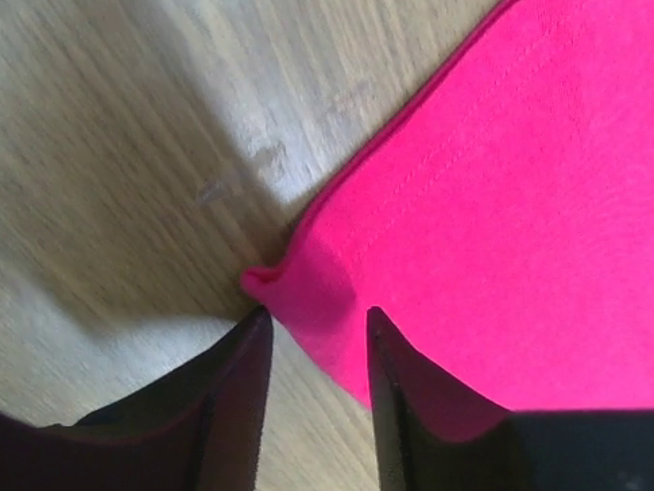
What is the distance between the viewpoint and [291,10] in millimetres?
115

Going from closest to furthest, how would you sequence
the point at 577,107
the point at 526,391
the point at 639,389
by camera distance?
the point at 577,107, the point at 526,391, the point at 639,389

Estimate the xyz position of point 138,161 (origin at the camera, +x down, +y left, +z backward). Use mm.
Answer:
(-18, 41, -116)

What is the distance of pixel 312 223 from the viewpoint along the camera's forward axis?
0.138 metres

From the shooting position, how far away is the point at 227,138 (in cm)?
12.2

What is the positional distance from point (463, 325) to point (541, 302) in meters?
0.035

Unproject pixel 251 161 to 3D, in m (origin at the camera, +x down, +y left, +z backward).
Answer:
(-0.020, 0.018, -0.126)

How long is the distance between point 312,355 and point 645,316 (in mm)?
161

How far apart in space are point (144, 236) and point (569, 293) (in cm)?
15.6

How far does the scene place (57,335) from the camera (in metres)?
0.128

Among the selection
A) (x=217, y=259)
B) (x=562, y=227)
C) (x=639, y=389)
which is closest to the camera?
(x=217, y=259)

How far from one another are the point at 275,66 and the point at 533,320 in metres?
0.138

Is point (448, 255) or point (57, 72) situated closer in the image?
point (57, 72)

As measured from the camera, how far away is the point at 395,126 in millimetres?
136

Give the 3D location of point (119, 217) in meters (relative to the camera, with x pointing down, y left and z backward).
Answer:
(-0.006, 0.047, -0.120)

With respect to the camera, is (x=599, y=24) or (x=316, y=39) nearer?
(x=316, y=39)

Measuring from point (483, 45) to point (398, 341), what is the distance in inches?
3.12

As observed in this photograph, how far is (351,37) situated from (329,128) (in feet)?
0.071

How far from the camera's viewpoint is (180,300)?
0.136 metres

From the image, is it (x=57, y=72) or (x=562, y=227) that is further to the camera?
(x=562, y=227)

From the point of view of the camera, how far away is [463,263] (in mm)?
169

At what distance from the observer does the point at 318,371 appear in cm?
16.8

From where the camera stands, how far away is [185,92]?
0.114 meters
